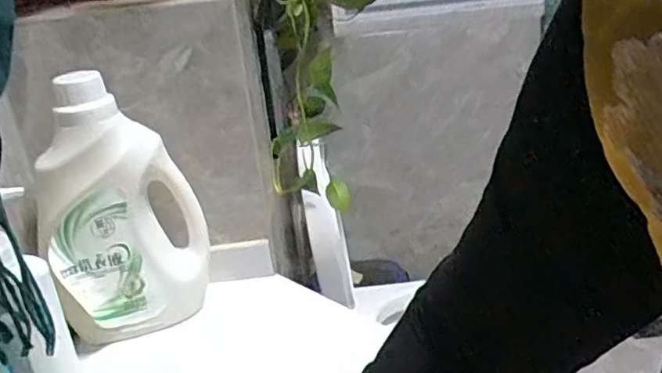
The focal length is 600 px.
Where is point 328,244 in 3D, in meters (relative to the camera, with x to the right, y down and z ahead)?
(-0.005, 0.102, 1.070)

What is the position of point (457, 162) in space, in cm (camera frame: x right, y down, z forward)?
(34.8, -6.6, 165.2)

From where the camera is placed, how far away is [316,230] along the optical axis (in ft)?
3.421

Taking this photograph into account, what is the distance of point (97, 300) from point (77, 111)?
8.13 inches

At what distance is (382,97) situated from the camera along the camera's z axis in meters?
1.550

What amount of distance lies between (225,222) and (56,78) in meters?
0.262

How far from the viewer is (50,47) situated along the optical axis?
0.631 m

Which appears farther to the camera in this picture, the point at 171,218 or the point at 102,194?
the point at 171,218

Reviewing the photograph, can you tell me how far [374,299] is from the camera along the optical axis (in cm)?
140.4

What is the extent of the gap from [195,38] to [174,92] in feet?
0.210

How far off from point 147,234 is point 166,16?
0.767ft

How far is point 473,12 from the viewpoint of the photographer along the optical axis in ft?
5.123

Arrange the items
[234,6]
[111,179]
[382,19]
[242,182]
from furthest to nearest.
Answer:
[382,19]
[242,182]
[234,6]
[111,179]

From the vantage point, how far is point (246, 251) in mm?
765

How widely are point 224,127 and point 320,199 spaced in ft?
1.076

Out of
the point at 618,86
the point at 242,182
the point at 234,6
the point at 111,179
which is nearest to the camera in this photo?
the point at 618,86

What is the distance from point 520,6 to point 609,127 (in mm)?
1496

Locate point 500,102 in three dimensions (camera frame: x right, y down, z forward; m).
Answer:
(0.450, -0.224, 1.597)

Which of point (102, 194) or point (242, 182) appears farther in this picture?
point (242, 182)

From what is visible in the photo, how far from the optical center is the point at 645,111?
184 millimetres

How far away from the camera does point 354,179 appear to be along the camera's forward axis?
1.640m

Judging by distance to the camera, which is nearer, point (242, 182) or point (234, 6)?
point (234, 6)

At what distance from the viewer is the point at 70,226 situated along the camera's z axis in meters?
0.615
